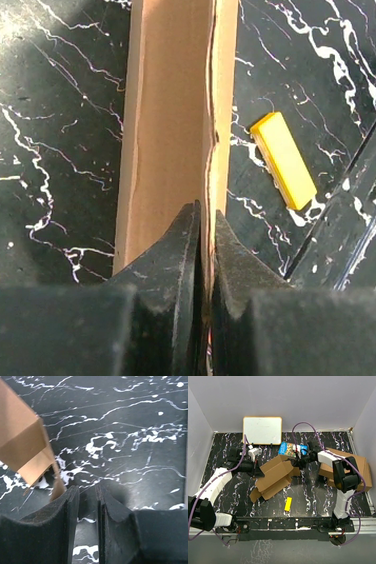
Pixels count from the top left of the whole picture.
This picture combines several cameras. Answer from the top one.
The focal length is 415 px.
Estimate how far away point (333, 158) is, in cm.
42.0
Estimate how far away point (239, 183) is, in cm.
35.4
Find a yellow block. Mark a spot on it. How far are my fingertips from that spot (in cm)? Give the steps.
Where the fingertips would meet: pixel (203, 218), depth ≈ 14.9 cm
Yellow block: pixel (284, 160), depth ≈ 36.4 cm
Ahead = object depth − fingertip depth = 36.4 − 14.9 = 21.5 cm
Right of the fingertips ≈ 6.9 cm
Down from the fingertips ≈ -2.4 cm
Total distance = √(ahead² + right² + down²) = √(21.5² + 6.9² + (-2.4)²) = 22.7 cm
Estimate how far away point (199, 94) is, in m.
0.21
